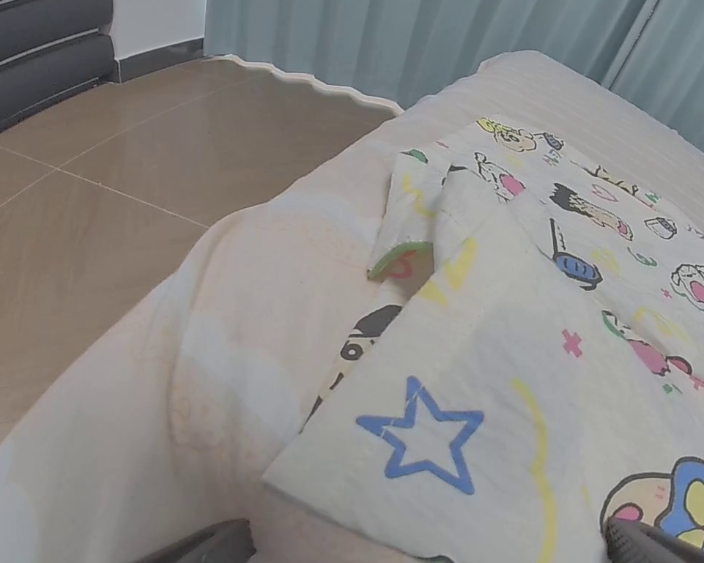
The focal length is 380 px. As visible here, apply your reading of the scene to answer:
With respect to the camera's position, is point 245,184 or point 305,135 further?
point 305,135

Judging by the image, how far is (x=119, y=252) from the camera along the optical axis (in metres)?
0.706

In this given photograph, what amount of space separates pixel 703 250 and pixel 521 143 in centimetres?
16.7

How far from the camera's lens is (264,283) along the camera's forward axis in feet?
0.408

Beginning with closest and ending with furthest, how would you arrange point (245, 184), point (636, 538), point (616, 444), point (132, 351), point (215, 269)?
point (636, 538) → point (616, 444) → point (132, 351) → point (215, 269) → point (245, 184)

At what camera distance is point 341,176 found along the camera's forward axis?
18.7 centimetres

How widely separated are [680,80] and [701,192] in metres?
1.019

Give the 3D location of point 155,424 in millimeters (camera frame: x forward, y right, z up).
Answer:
(85, -49, -33)

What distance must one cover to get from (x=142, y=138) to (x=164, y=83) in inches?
20.08

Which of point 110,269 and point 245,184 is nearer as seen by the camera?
point 110,269

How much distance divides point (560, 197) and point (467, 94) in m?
0.214

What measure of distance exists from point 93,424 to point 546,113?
0.487 meters

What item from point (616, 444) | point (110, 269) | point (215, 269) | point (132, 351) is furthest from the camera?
point (110, 269)

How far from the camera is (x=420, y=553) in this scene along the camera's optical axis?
68 mm

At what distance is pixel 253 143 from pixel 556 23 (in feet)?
3.590

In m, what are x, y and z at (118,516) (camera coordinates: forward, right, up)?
(0.070, -0.055, -0.049)

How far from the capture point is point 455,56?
1.332 m

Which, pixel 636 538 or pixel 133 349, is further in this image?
pixel 133 349

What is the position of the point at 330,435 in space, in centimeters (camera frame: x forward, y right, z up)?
(8.1, -0.6, -3.4)

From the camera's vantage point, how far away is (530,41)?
1174mm

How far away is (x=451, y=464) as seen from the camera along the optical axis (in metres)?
0.076

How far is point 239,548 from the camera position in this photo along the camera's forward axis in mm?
73

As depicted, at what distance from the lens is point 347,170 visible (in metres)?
0.193
